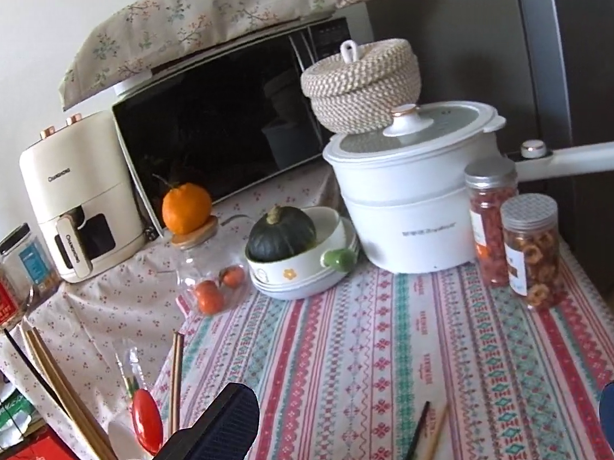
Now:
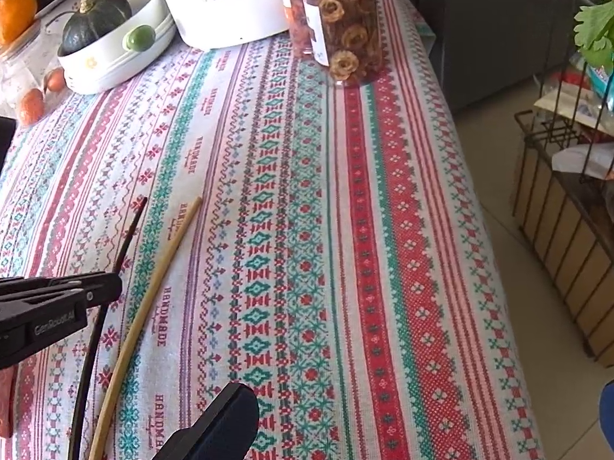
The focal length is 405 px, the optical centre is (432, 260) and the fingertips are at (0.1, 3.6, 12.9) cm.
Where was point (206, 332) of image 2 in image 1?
out of view
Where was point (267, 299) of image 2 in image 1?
out of view
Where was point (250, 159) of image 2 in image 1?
[482, 373]
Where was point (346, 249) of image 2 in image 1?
[581, 434]
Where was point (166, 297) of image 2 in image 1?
out of view
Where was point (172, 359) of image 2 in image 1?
out of view
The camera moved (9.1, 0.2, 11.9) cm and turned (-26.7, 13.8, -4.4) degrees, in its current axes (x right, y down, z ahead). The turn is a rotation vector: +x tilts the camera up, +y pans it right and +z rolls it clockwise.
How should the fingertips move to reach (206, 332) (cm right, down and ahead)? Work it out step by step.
Same point in image 1: out of view, so can't triangulate
Depth ~ 21.2 cm
Right of the camera ~ -13.5 cm
Down from the camera ~ 4.3 cm
From the fingertips = (right, down, depth) - fingertips = (-13.5, 4.3, 21.2) - (0.1, 3.6, 12.9) = (-13.6, 0.7, 8.3) cm
If I closed now, would that point be between the fingertips? no
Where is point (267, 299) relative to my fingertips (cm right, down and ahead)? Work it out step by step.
Same point in image 1: out of view, so can't triangulate
Depth ~ 22.4 cm
Right of the camera ~ -9.8 cm
Down from the camera ~ 2.3 cm
From the fingertips = (right, down, depth) - fingertips = (-9.8, 2.3, 22.4) - (0.1, 3.6, 12.9) = (-9.9, -1.3, 9.5) cm
If I closed now, would that point be between the fingertips? no
